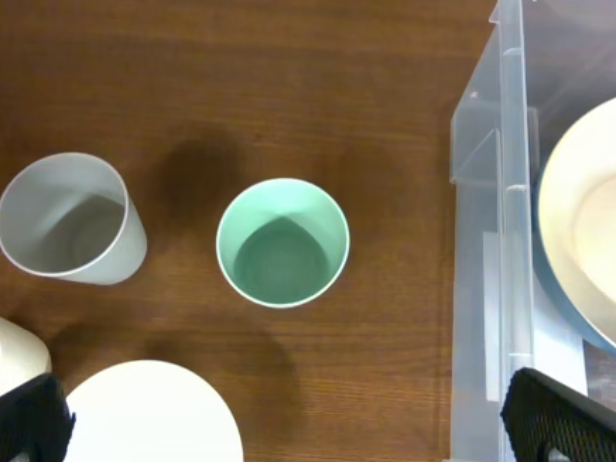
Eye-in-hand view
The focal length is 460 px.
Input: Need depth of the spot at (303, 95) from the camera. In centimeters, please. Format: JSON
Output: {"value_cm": 39.6}
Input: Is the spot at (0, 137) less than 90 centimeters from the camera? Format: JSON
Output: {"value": true}
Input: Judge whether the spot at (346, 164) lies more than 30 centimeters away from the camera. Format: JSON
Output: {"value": true}
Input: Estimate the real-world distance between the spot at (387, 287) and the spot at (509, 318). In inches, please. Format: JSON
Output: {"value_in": 6.0}
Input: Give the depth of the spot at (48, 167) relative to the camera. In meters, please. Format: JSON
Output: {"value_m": 0.276}
